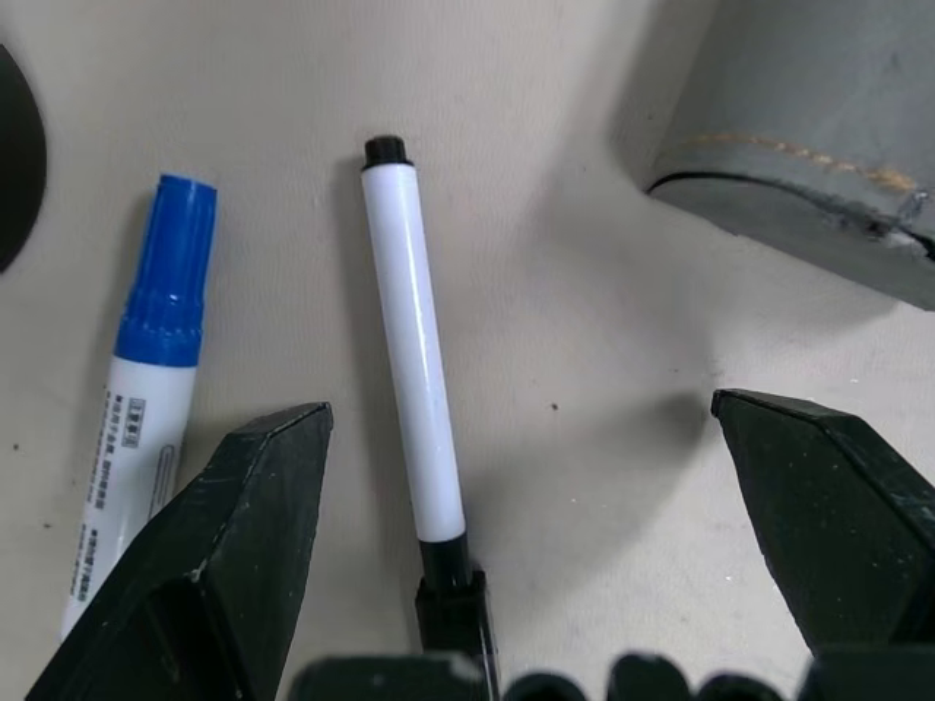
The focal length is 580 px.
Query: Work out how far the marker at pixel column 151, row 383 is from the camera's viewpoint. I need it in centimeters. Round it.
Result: The camera is 10cm from the marker at pixel column 151, row 383.
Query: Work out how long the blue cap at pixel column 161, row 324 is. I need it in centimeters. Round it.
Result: That's around 3cm.
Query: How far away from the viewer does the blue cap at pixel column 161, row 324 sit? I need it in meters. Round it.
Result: The camera is 0.10m from the blue cap at pixel column 161, row 324.
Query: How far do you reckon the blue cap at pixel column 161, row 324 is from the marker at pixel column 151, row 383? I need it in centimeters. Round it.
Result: Around 1cm.
